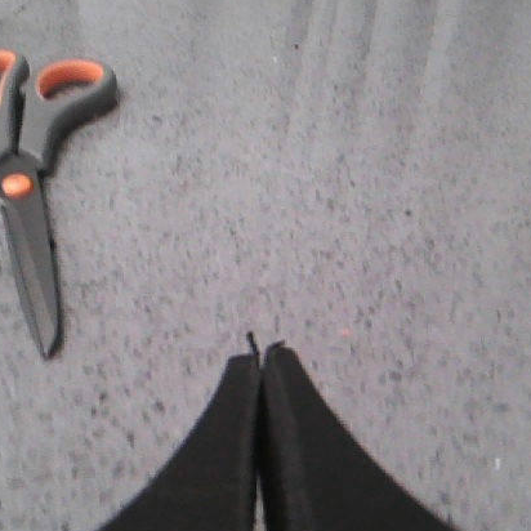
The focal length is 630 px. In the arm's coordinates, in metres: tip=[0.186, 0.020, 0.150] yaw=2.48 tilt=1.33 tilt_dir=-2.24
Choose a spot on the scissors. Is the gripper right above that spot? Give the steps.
Scissors: pixel (16, 137)
Spot straight below the gripper: (268, 522)
Offset right in the image ≈ -0.102 m
Offset up in the image ≈ 0.163 m
Image right, in the arm's axes = (cos(yaw), sin(yaw)) = (cos(2.48), sin(2.48)) = (-0.789, 0.614)
Image up, in the arm's axes = (-sin(yaw), cos(yaw)) = (-0.614, -0.789)
Move = offset right · image right + offset up · image up = -0.102 · (-0.789, 0.614) + 0.163 · (-0.614, -0.789) = (-0.020, -0.191) m
New position = tip + move = (0.186, 0.020) + (-0.020, -0.191) = (0.166, -0.171) m
Distance to move = √((-0.020)² + (-0.191)²) = 0.192 m
Lined up (within 0.02 m)? 0.192 ≥ 0.02, so no
